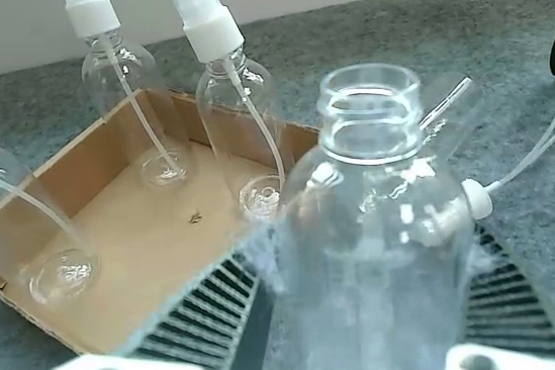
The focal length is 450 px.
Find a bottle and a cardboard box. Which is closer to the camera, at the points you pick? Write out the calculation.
Bottle: at (120, 76), depth ≈ 25.0 cm
Cardboard box: at (146, 238), depth ≈ 27.6 cm
Depths: 25.0 < 27.6
Answer: bottle
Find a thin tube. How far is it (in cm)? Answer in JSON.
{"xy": [103, 38], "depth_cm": 23.6}
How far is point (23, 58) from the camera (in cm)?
43.5
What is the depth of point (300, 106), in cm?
34.8
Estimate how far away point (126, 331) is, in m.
0.235
